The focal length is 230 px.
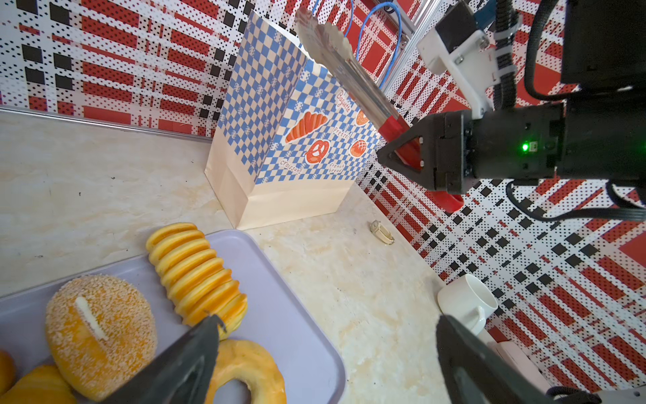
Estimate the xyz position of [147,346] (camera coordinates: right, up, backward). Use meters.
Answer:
(-0.155, -0.118, -0.196)

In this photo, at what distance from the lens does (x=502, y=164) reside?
0.182 meters

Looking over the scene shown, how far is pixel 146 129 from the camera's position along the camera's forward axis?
0.470 meters

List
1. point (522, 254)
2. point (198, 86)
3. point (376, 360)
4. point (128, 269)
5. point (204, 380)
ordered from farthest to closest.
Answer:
point (522, 254), point (198, 86), point (376, 360), point (128, 269), point (204, 380)

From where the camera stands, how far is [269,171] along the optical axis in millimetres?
338

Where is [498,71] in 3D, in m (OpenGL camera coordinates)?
(0.143, 0.101, -0.190)

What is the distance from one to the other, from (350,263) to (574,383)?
0.576 meters

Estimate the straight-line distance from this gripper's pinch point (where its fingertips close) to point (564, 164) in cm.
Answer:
19.3

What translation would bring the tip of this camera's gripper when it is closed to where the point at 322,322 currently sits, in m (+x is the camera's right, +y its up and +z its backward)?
(-0.007, -0.123, -0.252)

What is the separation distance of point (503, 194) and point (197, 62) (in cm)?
78.2

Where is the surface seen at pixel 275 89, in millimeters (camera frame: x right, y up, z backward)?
(-69, 136, -298)

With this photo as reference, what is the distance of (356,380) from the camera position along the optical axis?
30.8 cm

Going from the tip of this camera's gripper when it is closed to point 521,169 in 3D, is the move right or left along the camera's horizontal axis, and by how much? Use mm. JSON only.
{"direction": "right", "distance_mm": 150}

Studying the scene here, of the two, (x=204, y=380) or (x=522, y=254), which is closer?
(x=204, y=380)

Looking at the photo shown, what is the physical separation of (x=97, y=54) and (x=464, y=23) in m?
0.556

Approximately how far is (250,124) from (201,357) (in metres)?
0.309

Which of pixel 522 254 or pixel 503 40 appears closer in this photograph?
pixel 503 40

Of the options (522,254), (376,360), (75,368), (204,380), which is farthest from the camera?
(522,254)

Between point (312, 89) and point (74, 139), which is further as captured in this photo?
point (74, 139)

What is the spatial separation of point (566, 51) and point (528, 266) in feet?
1.935

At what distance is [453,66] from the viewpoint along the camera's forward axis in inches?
7.86

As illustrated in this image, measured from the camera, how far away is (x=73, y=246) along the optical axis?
0.256 meters

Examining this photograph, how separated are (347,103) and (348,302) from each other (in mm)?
311

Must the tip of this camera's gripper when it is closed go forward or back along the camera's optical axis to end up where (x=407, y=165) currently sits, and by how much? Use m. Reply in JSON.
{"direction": "forward", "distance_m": 0.153}

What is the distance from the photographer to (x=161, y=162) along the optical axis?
41.2 centimetres

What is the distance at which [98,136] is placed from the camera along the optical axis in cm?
38.4

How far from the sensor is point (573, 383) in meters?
0.514
